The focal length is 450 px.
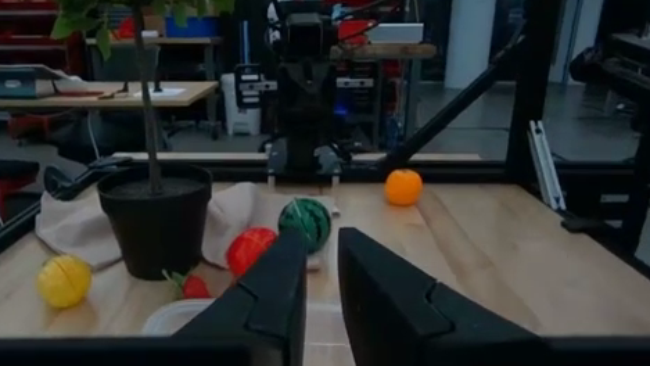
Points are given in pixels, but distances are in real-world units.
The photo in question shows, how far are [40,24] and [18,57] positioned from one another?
0.412 meters

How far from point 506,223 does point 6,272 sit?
0.619 m

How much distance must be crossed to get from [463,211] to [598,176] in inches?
11.32

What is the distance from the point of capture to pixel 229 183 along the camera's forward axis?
0.757 m

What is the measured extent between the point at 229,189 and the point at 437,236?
31.1 centimetres

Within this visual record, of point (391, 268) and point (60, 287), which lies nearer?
point (391, 268)

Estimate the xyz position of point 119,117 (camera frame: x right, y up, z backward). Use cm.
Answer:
(-121.4, 38.9, -254.1)

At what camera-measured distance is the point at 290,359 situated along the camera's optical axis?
66mm

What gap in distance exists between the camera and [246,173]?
769 millimetres

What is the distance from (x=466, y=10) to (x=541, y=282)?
208.25 inches

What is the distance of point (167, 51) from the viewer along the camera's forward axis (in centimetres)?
452.9

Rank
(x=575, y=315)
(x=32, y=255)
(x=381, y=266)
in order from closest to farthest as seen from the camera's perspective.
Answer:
1. (x=381, y=266)
2. (x=575, y=315)
3. (x=32, y=255)

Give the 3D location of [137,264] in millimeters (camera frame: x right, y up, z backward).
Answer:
(-194, -84, -450)

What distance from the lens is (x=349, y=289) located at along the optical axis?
0.308 ft

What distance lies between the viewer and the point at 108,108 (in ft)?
6.464

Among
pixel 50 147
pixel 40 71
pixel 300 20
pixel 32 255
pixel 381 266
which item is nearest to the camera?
pixel 381 266

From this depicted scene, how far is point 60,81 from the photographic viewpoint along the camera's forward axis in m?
2.136

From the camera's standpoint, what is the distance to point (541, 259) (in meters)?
0.539

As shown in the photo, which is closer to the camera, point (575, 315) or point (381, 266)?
point (381, 266)

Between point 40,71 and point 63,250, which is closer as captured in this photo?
point 63,250

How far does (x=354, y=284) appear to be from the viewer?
91mm

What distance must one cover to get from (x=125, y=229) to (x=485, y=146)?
3.979m

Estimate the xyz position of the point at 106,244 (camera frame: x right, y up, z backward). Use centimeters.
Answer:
(-26.2, -7.4, -51.4)
